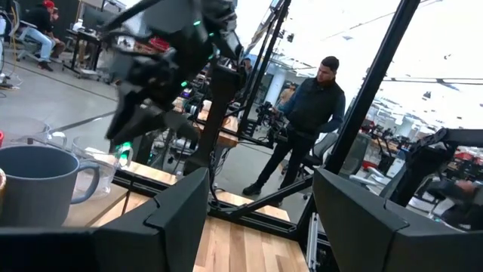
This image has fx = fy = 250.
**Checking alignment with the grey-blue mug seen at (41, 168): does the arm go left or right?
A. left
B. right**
A

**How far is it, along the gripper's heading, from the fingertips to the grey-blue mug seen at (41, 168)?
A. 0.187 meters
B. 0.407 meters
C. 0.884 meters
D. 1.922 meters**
A

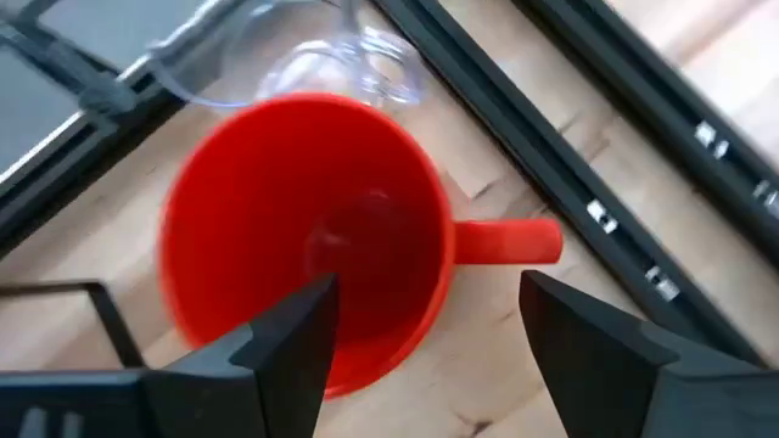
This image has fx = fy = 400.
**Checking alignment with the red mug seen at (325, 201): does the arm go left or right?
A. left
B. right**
A

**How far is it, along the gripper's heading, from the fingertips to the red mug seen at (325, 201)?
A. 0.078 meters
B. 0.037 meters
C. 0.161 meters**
A

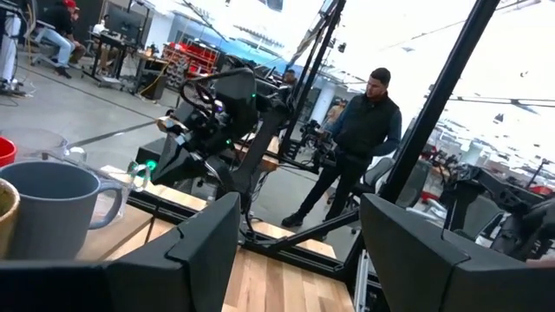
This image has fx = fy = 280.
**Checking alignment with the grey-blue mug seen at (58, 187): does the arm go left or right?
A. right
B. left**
B

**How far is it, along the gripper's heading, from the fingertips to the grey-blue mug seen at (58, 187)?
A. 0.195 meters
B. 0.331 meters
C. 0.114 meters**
A

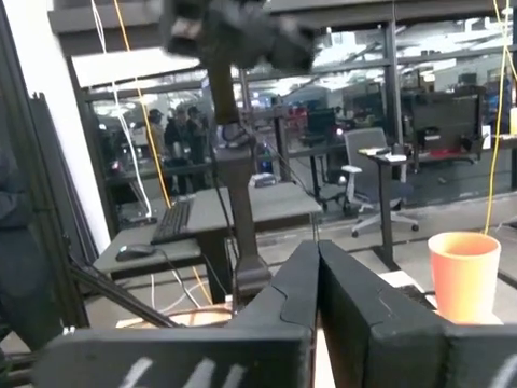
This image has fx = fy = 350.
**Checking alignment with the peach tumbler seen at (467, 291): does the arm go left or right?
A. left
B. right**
B

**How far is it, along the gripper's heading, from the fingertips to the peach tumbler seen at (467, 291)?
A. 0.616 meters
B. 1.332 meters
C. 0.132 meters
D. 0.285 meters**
D

